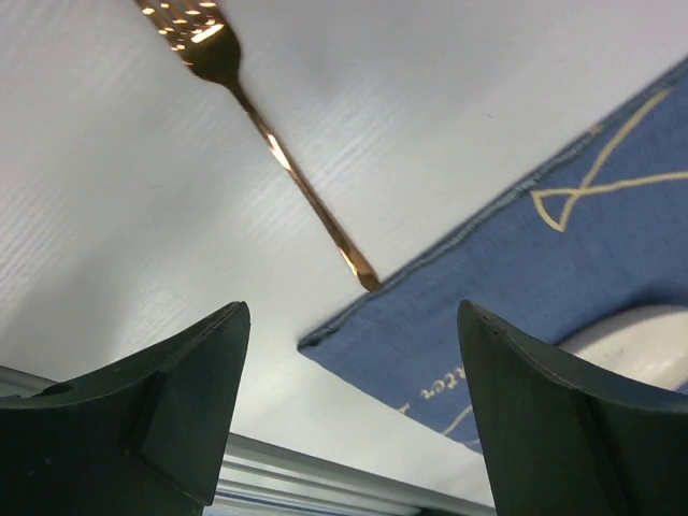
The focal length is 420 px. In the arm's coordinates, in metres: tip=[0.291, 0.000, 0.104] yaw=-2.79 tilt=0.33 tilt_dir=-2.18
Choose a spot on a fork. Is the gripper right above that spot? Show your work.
Fork: at (197, 31)
Going straight down, the gripper lands at: (306, 190)
Gap right in the image ≈ -0.037 m
Gap up in the image ≈ 0.076 m
Image right, in the arm's axes = (cos(yaw), sin(yaw)) = (cos(-2.79), sin(-2.79)) = (-0.939, -0.344)
Image up, in the arm's axes = (-sin(yaw), cos(yaw)) = (0.344, -0.939)
Move = gap right × image right + gap up × image up = -0.037 × (-0.939, -0.344) + 0.076 × (0.344, -0.939) = (0.061, -0.059) m
Goal = tip + move = (0.291, 0.000) + (0.061, -0.059) = (0.352, -0.059) m
Distance to move = √(0.061² + (-0.059)²) = 0.085 m
Lined up (within 0.02 m)? 0.085 ≥ 0.02, so no
